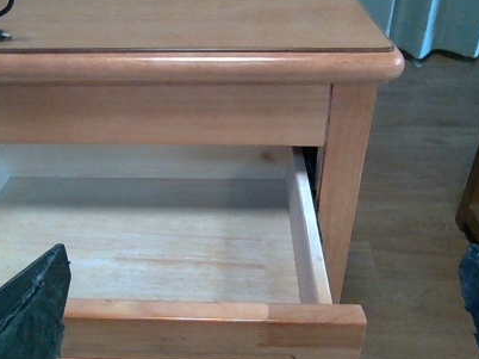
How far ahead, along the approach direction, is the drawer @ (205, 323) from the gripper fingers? 11.2 cm
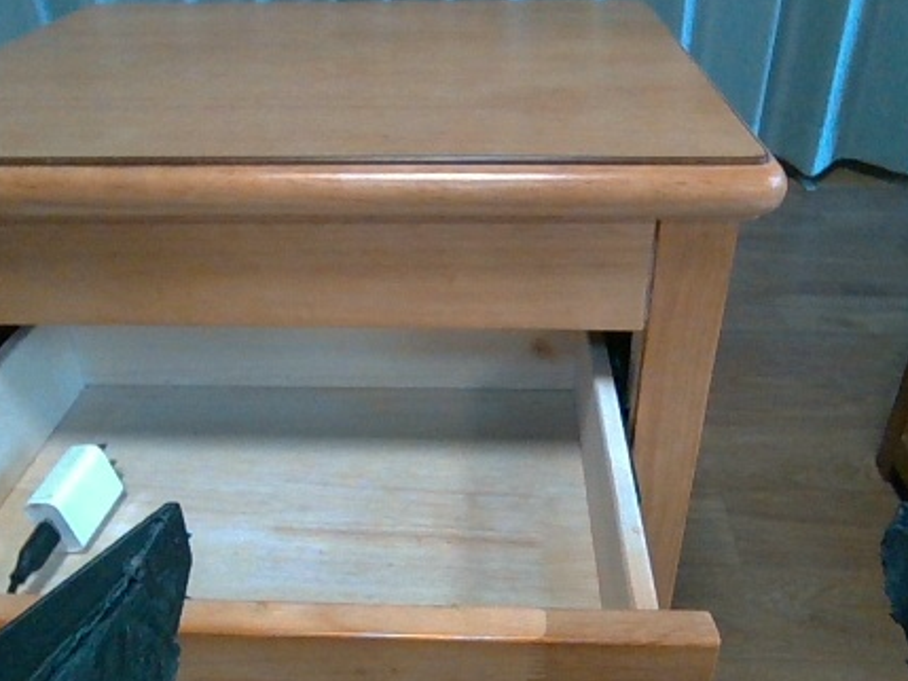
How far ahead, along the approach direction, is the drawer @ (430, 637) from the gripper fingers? 11.2 cm
